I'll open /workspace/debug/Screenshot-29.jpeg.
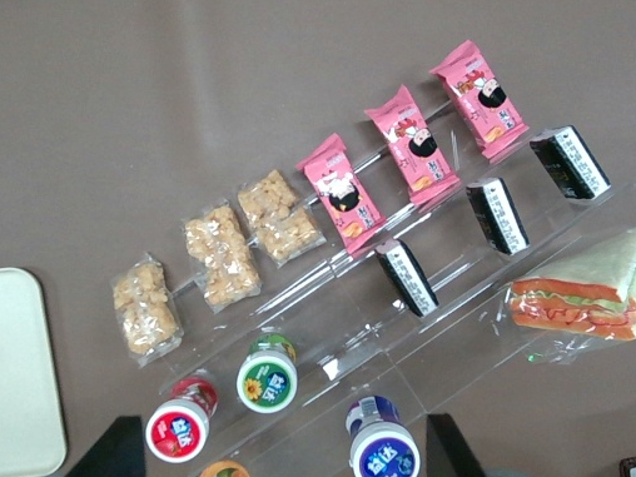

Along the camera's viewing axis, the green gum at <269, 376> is 0.437 m out.
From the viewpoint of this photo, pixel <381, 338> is 0.608 m away.
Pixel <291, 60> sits 0.590 m from the camera.
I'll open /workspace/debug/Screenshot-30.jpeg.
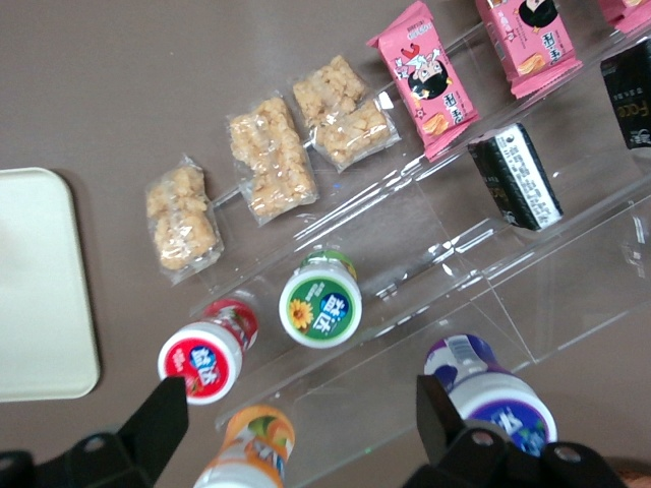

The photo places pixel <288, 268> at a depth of 0.427 m.
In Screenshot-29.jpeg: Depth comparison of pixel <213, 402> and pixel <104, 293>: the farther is pixel <104, 293>.
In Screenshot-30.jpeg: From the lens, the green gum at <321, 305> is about 0.257 m away.
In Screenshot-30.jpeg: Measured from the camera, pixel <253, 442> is 0.249 m away.
